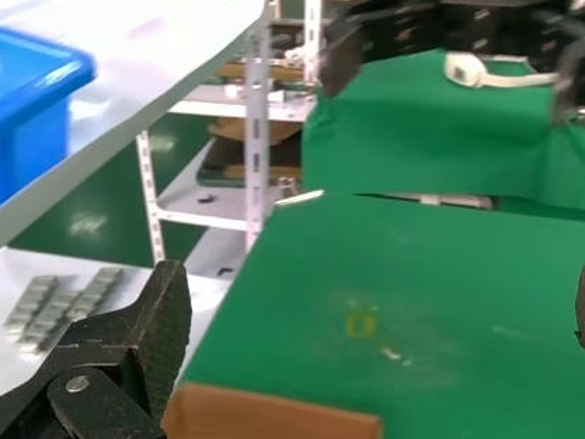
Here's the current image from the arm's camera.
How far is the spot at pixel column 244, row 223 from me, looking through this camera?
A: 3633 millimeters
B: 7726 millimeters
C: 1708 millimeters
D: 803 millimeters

C: 1708 millimeters

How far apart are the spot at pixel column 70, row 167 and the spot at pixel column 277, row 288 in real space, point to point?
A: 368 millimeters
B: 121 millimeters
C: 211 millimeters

A: 368 millimeters

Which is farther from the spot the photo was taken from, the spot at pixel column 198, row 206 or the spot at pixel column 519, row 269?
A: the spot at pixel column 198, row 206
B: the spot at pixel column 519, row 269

A: the spot at pixel column 198, row 206

